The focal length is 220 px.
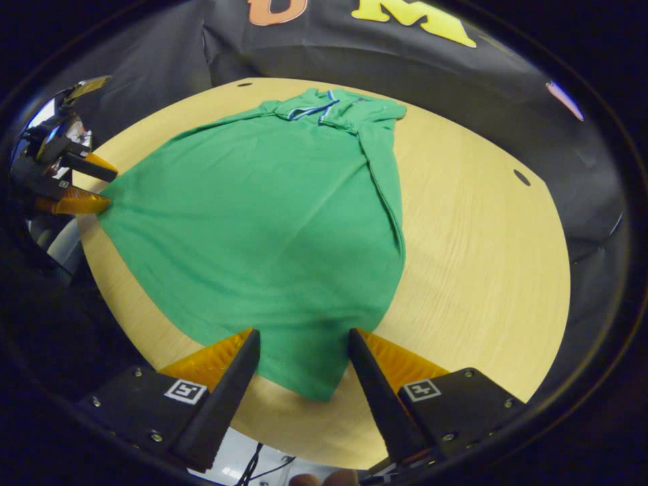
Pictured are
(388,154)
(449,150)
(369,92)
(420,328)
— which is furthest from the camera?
(369,92)

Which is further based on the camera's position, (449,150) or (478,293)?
(449,150)

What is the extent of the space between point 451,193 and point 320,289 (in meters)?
0.21

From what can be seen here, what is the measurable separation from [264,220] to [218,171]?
103mm

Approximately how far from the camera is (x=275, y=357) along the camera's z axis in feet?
0.41

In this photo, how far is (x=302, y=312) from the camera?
14.5cm

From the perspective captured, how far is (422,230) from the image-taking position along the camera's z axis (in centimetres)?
19.7

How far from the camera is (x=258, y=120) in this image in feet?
0.96

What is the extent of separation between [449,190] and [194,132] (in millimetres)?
397

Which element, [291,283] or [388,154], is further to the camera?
[388,154]

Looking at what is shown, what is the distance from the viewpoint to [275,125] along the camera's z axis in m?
0.28

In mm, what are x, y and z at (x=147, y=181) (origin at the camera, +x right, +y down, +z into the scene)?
(-226, -95, 201)

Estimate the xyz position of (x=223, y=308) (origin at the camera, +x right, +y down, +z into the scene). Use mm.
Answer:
(-73, 55, 140)

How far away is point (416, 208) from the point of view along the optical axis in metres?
0.21

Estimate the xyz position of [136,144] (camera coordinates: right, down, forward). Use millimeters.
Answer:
(-374, -239, 267)

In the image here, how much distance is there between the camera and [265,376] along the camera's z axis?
11.8cm

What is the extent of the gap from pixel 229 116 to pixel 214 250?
0.31 meters

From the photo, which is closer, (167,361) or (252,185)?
(167,361)

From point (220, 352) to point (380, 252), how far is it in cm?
14.4

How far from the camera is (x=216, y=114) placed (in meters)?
0.33

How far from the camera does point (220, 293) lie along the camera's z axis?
0.14 metres

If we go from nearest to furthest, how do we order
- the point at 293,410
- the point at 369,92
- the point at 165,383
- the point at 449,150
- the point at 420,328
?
1. the point at 165,383
2. the point at 293,410
3. the point at 420,328
4. the point at 449,150
5. the point at 369,92
